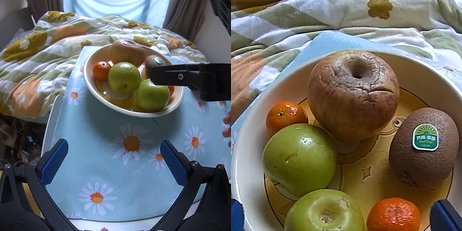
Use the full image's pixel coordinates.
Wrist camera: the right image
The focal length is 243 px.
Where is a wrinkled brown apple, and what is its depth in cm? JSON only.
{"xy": [354, 96], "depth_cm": 15.6}
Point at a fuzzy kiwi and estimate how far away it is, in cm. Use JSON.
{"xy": [425, 148], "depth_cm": 15.1}
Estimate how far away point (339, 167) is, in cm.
19.9
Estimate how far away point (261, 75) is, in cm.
55.7
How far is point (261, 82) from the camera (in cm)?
54.3
